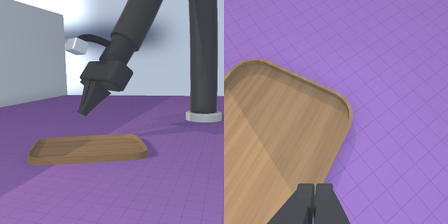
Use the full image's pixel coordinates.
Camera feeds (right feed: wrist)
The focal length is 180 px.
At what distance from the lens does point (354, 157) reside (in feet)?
0.540

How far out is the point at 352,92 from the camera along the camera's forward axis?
0.188 metres

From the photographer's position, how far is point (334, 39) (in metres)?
0.213

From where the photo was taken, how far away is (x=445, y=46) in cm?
21.5

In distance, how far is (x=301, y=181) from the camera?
0.500ft

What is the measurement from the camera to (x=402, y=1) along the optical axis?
24.0cm

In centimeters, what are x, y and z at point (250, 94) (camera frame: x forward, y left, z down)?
(17.9, 8.6, -1.8)

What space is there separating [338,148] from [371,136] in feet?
0.120

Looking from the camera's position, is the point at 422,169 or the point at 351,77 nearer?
the point at 422,169

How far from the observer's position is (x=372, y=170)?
16.1cm

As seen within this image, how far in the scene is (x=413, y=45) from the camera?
21.4 cm

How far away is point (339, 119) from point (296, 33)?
11.9 cm

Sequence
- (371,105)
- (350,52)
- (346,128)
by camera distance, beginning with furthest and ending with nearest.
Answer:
(350,52), (371,105), (346,128)

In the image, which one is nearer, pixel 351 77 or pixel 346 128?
pixel 346 128

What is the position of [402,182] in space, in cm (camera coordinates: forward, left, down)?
(15.9, -5.8, 6.2)

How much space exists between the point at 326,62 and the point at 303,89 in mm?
43

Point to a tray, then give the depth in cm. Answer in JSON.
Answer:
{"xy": [258, 143], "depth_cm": 16.2}

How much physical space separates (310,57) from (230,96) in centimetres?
9.2
